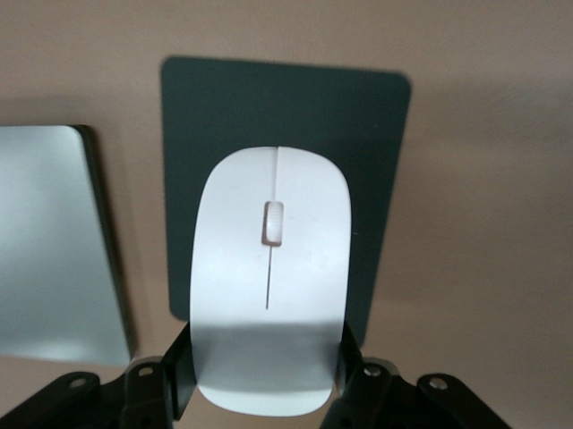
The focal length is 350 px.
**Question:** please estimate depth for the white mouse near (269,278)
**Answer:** 12.6 cm or so.

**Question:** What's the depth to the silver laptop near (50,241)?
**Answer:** Approximately 27.8 cm.

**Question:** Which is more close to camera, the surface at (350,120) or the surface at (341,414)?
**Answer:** The surface at (341,414), it seems.

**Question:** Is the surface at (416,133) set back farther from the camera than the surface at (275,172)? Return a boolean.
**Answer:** True

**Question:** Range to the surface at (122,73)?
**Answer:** 23.7 cm or so.

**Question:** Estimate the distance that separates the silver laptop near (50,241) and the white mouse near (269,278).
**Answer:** Roughly 24.0 cm.

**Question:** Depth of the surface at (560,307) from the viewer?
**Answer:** The surface at (560,307) sits about 24.0 cm away.

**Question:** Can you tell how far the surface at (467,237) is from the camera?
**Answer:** The depth is 23.5 cm.

